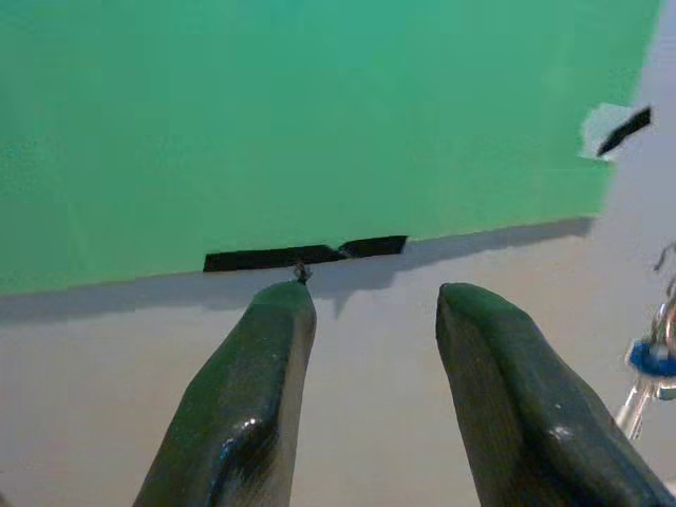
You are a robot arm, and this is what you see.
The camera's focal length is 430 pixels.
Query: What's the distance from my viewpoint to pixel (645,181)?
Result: 397 millimeters
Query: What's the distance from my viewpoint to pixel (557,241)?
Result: 412 millimeters
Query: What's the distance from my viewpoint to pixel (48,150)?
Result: 287 millimeters
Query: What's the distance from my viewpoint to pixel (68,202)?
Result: 305 millimeters
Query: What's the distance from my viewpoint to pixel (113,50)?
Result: 267 millimeters
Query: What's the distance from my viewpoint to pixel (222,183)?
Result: 318 millimeters
